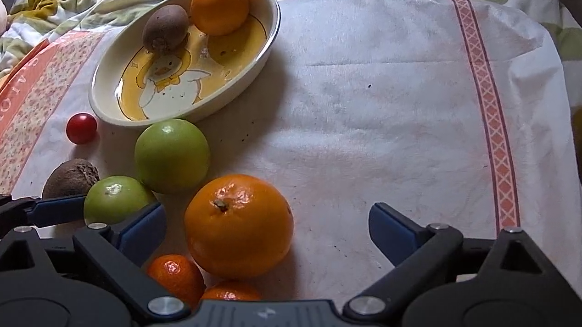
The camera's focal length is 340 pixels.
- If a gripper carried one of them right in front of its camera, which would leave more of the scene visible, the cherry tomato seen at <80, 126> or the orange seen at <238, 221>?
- The cherry tomato.
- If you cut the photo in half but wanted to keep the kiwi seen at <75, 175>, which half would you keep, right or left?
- Left.
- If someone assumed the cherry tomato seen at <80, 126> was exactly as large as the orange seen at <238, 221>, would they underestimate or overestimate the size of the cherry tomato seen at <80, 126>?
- Overestimate.
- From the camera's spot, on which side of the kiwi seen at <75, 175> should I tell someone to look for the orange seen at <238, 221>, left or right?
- Right.
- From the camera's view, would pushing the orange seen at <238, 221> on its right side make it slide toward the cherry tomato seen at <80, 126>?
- Yes.
